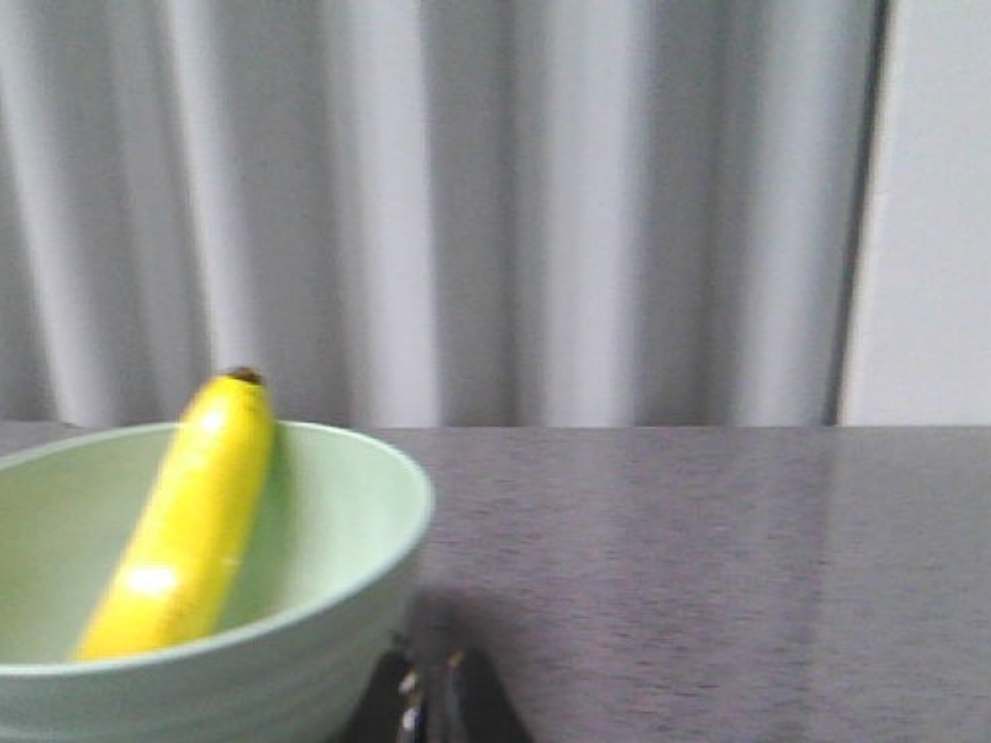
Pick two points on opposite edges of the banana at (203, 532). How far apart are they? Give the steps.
Physical size ≈ 4.3 cm
Edges: (144, 505), (243, 551)
Size in the image = √((243 − 144)² + (551 − 505)²) = 109 px
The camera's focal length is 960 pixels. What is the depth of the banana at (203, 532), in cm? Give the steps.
Depth = focal length × physical size / size in the image = 960 × 4.3 / 109 = 37.9 cm
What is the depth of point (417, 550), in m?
0.32
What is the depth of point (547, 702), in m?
0.39
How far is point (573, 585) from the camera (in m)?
0.48
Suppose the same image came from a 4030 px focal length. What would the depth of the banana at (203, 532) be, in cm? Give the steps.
Depth = focal length × physical size / size in the image = 4030 × 4.3 / 109 = 159.0 cm
